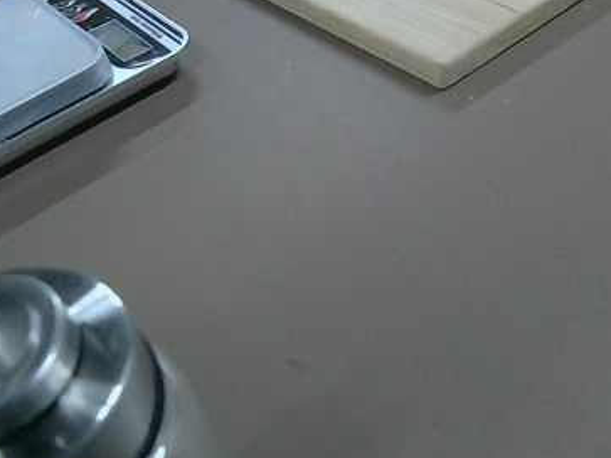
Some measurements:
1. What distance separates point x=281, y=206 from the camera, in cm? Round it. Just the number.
39
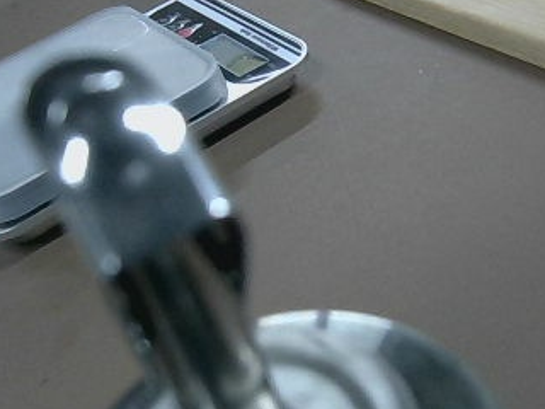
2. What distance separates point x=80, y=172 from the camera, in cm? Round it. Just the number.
7
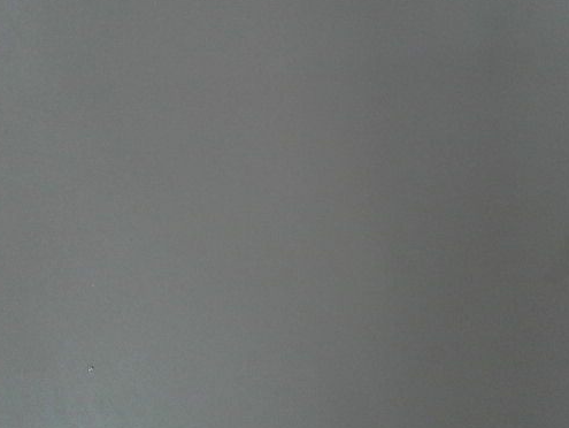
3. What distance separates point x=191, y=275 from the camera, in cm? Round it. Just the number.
41
